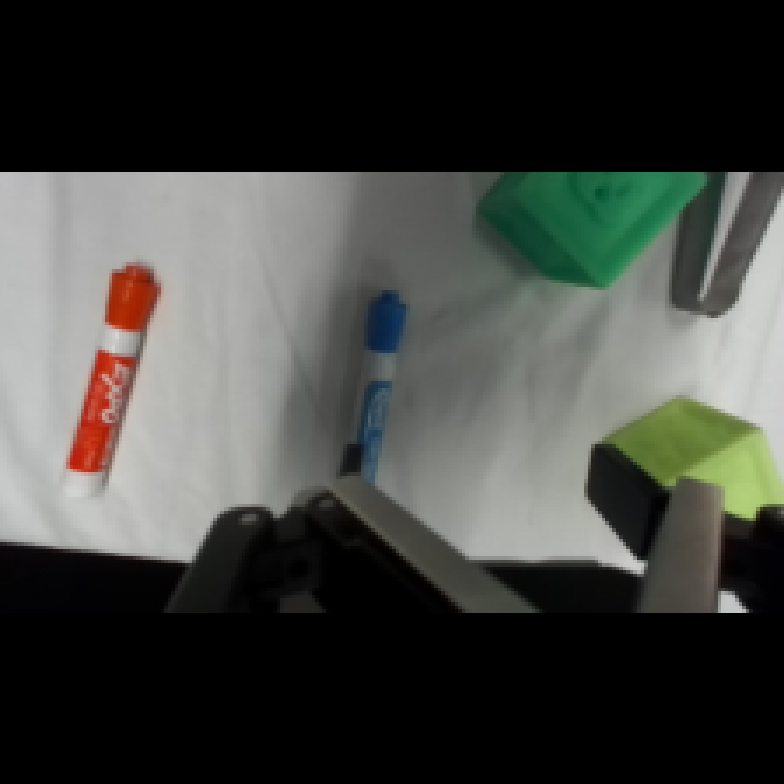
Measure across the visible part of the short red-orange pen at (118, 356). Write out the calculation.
Physical span ≈ 12.2 cm
Edges: (86, 495), (139, 266)
Span in pixels = sqrt((139 - 86)^2 + (495 - 266)^2) = 235 px
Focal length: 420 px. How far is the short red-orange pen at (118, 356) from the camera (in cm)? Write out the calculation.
Distance from the camera = focal length * physical span / span in pixels = 420 * 12.2 / 235 = 21.8 cm
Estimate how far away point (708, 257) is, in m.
0.21
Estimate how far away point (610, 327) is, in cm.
23.3
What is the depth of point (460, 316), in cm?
22.5
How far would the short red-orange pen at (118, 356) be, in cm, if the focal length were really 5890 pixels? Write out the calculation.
Distance from the camera = focal length * physical span / span in pixels = 5890 * 12.2 / 235 = 305.8 cm
